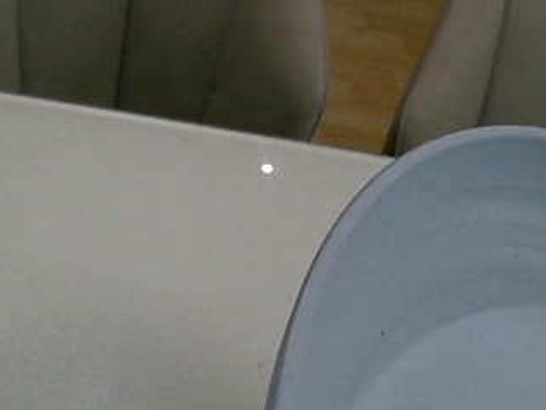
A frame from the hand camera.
From the camera's viewpoint, the closer of the surface at (352, 165) and the surface at (473, 205) is the surface at (473, 205).
From the camera's viewpoint, the closer of the surface at (4, 357) and the surface at (347, 167) is the surface at (4, 357).
From the camera's viewpoint, the closer of the surface at (50, 47) and the surface at (497, 278) is the surface at (497, 278).
The distance from the camera to the surface at (98, 270) is 0.502 m.
The actual distance between the surface at (347, 167) and the surface at (98, 270) is close to 0.268 m.
